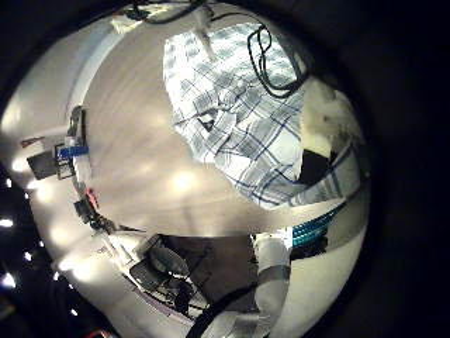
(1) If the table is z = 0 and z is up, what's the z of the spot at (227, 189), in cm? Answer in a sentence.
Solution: Relative to the table, the height of the spot at (227, 189) is 0.0 cm.
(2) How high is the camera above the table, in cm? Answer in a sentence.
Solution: The lens's height over the table is 21.7 cm.
